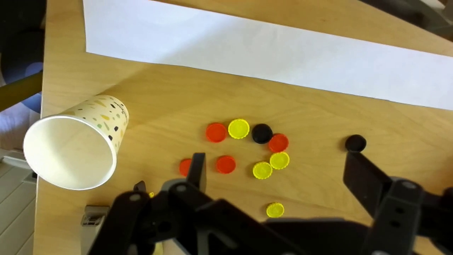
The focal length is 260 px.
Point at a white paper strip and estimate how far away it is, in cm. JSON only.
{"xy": [140, 30], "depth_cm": 32.6}
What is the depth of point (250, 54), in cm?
34.7
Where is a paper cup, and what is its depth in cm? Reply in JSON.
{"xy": [73, 139], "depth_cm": 31.9}
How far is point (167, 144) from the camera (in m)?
0.40
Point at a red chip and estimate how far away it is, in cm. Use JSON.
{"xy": [279, 142], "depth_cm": 40.8}
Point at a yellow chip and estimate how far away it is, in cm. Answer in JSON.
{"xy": [279, 161], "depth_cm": 42.4}
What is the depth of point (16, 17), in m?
0.97
